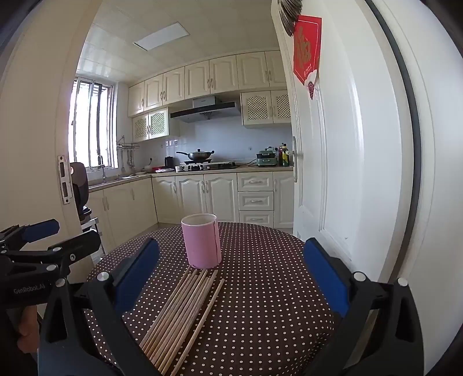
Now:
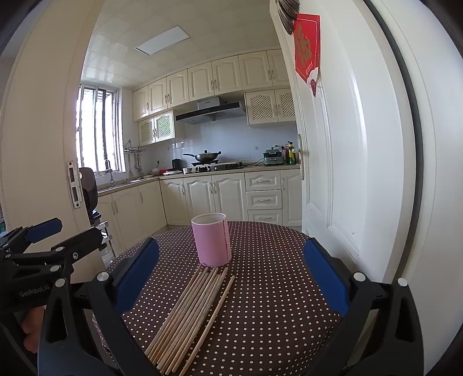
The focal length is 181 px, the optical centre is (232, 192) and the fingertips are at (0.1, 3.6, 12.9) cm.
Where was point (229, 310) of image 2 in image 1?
[218, 315]
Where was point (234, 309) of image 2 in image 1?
[223, 314]
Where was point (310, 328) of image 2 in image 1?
[302, 332]
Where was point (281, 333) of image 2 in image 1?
[272, 336]
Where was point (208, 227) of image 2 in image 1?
[198, 228]
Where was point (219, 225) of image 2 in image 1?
[209, 227]
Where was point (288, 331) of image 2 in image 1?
[279, 334]
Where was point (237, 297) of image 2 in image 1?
[226, 301]
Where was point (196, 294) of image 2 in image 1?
[184, 297]
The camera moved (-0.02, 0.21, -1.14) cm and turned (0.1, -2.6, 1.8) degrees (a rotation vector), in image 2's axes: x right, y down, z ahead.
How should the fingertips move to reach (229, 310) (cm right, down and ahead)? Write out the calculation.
Match in image 1: (218, 315)
Lens distortion: too large to triangulate
Depth: about 26.4 cm
Right of the camera: about -0.7 cm
Down from the camera: about 20.5 cm
From the fingertips = (right, down, depth) - fingertips = (-0.7, 20.5, 26.4) - (0.1, 3.6, 12.9) = (-0.8, 16.9, 13.5) cm
Between the fingers? no
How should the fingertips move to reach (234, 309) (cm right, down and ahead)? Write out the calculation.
Match in image 1: (223, 314)
Lens distortion: too large to triangulate
Depth: about 26.7 cm
Right of the camera: about 0.2 cm
Down from the camera: about 20.4 cm
From the fingertips = (right, down, depth) - fingertips = (0.2, 20.4, 26.7) - (0.1, 3.6, 12.9) = (0.1, 16.8, 13.8) cm
Between the fingers? no
